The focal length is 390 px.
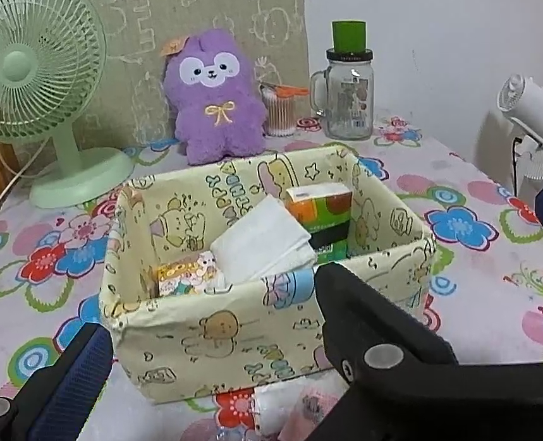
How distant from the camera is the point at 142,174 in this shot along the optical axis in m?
0.556

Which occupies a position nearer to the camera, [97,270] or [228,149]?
[97,270]

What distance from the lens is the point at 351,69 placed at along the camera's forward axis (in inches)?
21.52

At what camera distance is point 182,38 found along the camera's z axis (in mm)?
567

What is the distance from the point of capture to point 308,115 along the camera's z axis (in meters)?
0.683

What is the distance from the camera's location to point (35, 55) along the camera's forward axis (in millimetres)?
348

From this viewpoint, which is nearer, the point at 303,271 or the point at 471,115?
the point at 303,271

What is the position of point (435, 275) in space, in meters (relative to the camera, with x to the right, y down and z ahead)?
(0.148, 0.049, 0.328)

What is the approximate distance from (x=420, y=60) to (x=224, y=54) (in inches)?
16.30

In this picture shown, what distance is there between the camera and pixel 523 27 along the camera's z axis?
0.717m

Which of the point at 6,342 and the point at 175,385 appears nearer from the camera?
the point at 175,385

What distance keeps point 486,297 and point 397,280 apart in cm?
14.3

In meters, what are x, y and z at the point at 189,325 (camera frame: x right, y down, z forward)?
(-0.041, 0.053, 0.191)

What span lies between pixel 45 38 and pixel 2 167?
0.325m

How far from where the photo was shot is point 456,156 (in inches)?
21.24

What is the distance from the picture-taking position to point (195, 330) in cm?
19.5

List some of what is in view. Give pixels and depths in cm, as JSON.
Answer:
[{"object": "green lid", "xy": [348, 36], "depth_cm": 52.5}, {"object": "orange-and-green tissue packet", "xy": [323, 217], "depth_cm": 30.5}, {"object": "white folded tissue pack", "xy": [260, 246], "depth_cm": 26.9}, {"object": "green desk fan", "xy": [26, 83], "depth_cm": 35.7}, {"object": "yellow cartoon-print fabric basket", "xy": [247, 335], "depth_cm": 20.9}, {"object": "flowered tablecloth", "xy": [488, 222], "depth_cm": 39.1}]

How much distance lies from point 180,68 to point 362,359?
563 millimetres
